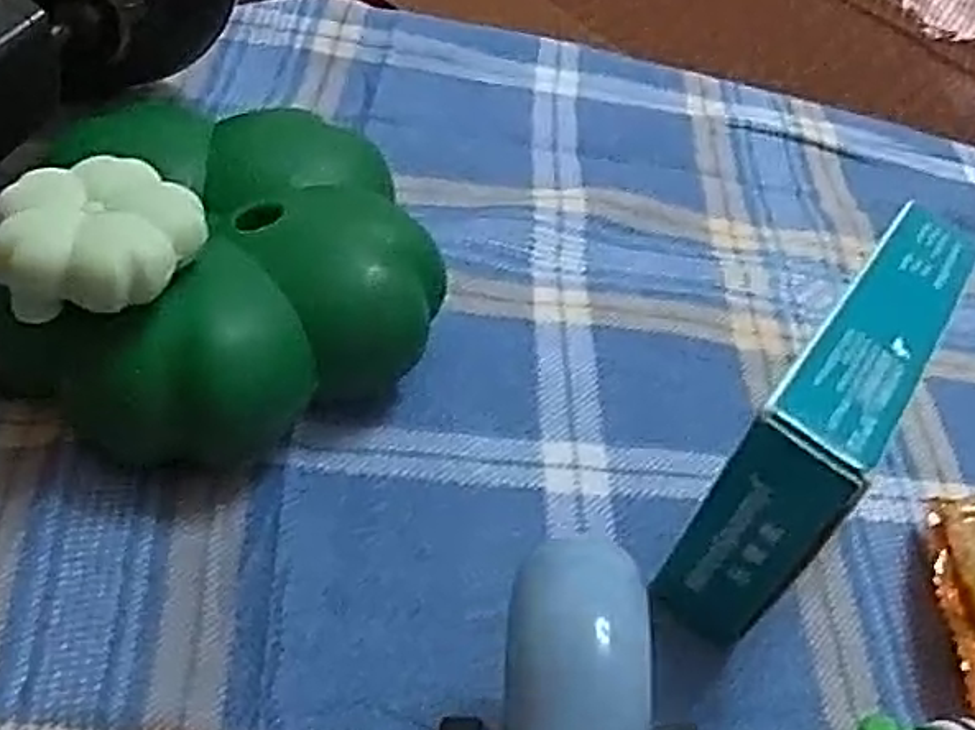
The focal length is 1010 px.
Q: Which way along the image's horizontal axis does the green toy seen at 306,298 need to go to meet the slim teal carton seen at 808,454? Reply with left or right.
A: right
Q: If the slim teal carton seen at 808,454 were slid to the green toy, which way would it move in the image, down or up?
A: up
Q: Does the slim teal carton seen at 808,454 measure wider than 2.9 cm?
A: no
